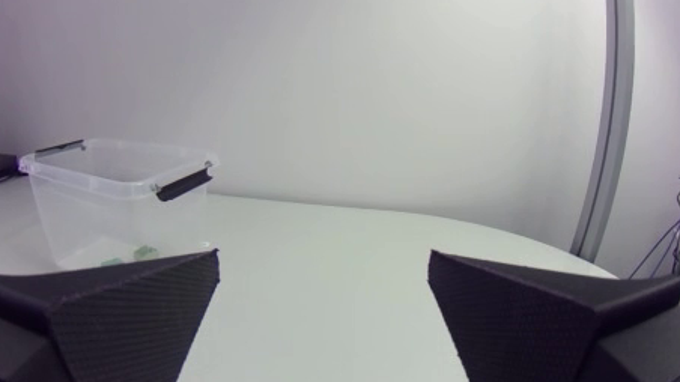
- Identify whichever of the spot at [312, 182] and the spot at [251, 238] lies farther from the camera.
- the spot at [312, 182]
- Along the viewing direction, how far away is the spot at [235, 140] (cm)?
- 78.3 cm
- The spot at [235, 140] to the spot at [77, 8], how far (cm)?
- 64.8 cm
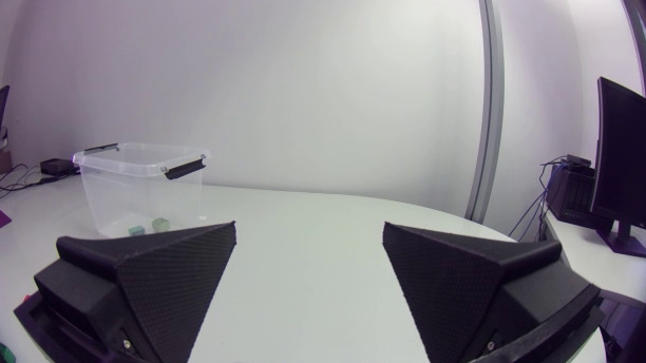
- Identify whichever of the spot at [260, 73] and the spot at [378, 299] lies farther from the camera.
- the spot at [260, 73]
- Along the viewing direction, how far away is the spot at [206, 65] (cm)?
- 66.1 cm
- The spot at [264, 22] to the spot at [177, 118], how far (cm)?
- 44.2 cm
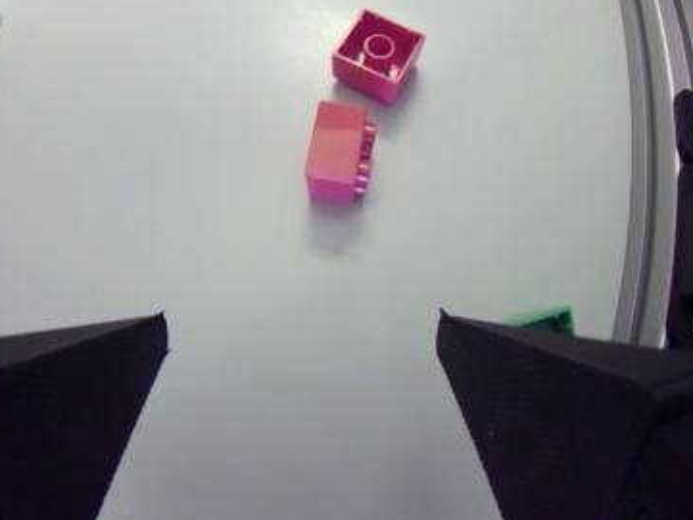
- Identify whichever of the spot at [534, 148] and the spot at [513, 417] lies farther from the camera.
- the spot at [534, 148]
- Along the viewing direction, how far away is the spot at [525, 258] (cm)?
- 18.7 cm
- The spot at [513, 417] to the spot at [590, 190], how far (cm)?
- 16.0 cm
